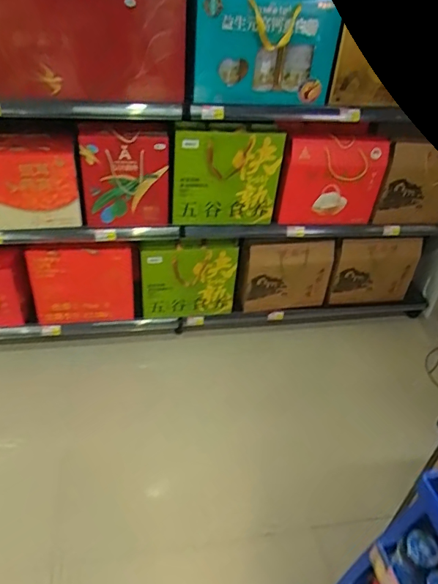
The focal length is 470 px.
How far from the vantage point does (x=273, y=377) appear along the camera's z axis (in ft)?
6.908

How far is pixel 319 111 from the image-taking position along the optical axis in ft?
5.374

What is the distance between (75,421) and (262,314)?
101.2 centimetres

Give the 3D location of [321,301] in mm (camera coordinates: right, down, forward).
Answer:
(474, 42, 2158)

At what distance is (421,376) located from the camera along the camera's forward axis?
205.6 cm

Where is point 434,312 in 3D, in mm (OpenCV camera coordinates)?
(1000, 97, 2174)

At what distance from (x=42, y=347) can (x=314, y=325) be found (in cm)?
121.7

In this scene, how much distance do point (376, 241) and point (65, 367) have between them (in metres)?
1.481

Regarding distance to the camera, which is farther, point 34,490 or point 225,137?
point 34,490

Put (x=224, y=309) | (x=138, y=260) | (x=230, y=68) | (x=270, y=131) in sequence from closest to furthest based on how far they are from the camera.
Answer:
(x=230, y=68)
(x=270, y=131)
(x=138, y=260)
(x=224, y=309)

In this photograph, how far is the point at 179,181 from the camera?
171.6cm

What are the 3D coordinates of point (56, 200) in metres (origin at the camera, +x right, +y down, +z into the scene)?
(-0.583, -0.330, 1.684)

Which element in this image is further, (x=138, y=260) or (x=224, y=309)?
(x=224, y=309)

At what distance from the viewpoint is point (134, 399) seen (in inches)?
84.52

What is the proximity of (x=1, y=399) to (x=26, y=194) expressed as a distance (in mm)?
1053

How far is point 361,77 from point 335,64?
0.121m

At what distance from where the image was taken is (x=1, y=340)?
1.996m

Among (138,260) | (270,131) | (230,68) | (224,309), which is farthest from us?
(224,309)

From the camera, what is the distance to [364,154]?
5.691 feet

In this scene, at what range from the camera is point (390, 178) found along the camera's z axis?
1.803m

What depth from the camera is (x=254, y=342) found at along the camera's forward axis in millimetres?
2130

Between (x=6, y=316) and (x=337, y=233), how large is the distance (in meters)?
1.400

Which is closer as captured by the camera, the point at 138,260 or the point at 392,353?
the point at 138,260
